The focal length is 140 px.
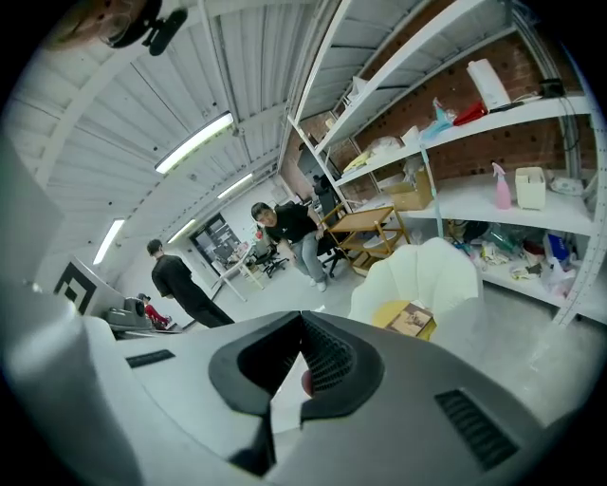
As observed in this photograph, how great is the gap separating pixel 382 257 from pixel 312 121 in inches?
92.38

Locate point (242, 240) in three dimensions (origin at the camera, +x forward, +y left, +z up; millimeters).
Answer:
(4780, 2003, -73)

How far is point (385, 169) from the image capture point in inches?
57.45

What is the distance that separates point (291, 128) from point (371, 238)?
9.552 feet

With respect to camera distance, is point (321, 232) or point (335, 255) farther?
point (335, 255)

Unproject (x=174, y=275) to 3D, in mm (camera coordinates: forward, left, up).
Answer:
(1180, 1294, -386)

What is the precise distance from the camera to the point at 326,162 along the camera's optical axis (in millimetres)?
1525

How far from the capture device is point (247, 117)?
202.1 cm

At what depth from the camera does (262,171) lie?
4.537m

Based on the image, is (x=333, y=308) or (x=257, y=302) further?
(x=257, y=302)

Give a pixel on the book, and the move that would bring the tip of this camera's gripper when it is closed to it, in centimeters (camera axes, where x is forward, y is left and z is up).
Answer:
(412, 319), offset (47.0, -59.5, -37.1)

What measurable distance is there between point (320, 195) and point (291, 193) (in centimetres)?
320.8

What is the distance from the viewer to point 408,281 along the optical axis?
0.730 meters

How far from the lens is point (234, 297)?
339.6 cm

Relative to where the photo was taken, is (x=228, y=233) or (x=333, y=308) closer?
(x=333, y=308)

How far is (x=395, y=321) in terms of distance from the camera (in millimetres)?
628

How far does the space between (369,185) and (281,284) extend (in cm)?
221.7

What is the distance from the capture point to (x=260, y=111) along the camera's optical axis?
2.054 m
